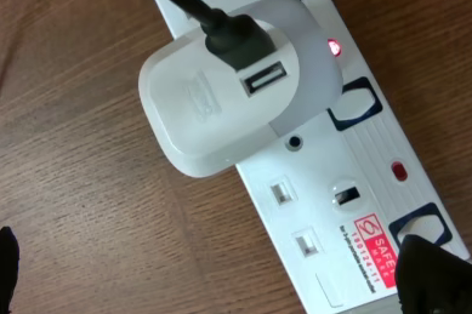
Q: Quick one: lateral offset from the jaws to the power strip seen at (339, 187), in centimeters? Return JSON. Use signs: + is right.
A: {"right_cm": 5.1}
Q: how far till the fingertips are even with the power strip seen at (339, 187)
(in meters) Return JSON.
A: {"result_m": 0.054}
